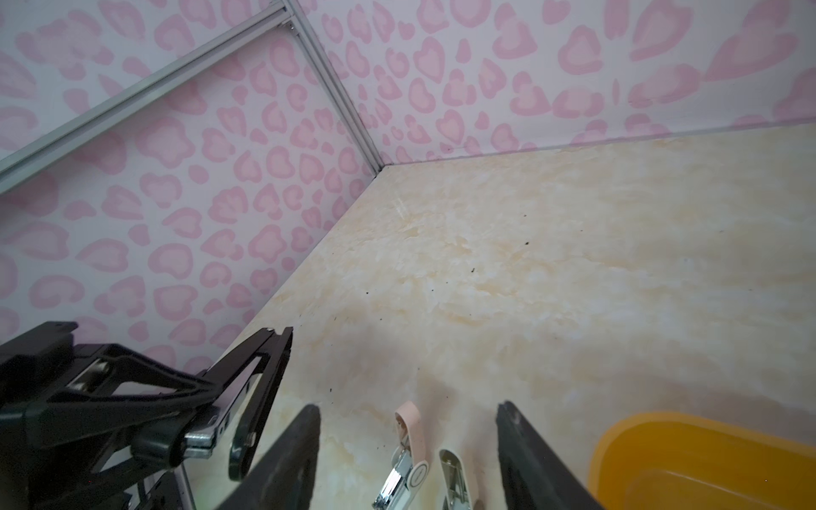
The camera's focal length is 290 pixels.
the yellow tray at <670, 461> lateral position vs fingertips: 7 inches to the right
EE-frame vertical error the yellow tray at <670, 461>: 5 inches down
